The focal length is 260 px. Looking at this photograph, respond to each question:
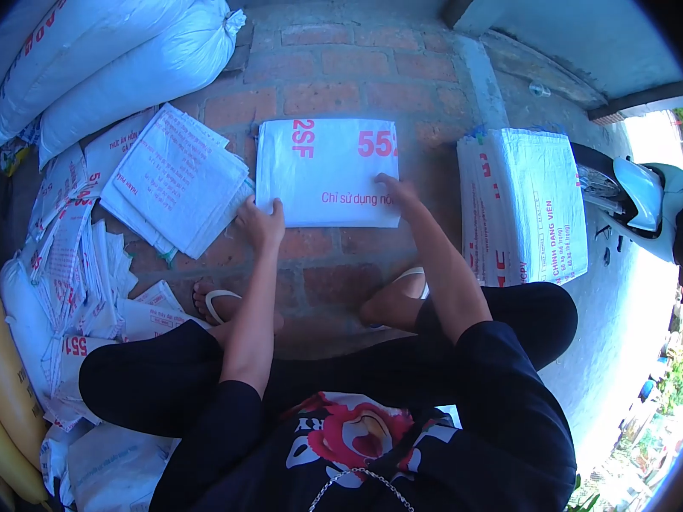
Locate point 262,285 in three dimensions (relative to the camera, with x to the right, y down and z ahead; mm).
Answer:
(-138, 52, 441)

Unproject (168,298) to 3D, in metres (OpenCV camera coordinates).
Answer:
(-0.470, 0.116, 0.596)

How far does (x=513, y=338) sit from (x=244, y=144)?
693 millimetres

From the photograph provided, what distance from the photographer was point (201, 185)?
22.61 inches

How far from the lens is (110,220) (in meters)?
0.564

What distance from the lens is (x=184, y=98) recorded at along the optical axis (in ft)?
1.838

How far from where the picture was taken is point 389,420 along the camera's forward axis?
341 millimetres

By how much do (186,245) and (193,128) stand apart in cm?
30.9

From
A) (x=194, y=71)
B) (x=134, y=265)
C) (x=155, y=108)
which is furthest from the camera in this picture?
(x=134, y=265)

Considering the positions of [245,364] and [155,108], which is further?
[155,108]

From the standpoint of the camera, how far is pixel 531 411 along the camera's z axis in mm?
170

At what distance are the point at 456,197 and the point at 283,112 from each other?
518 mm

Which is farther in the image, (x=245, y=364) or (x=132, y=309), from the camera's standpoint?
(x=132, y=309)

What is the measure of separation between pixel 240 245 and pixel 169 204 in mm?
230

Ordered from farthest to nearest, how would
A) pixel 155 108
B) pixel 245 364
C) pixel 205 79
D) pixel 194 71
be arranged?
1. pixel 155 108
2. pixel 205 79
3. pixel 194 71
4. pixel 245 364

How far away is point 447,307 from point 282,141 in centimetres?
50.6

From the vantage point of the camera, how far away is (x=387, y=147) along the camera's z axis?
592 mm

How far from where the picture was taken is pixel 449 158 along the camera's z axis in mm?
652

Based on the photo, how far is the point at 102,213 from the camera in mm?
555

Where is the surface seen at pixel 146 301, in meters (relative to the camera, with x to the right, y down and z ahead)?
(-0.555, 0.130, 0.589)

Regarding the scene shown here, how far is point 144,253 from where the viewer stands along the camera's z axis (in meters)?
0.601

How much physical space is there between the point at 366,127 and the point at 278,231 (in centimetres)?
33.5
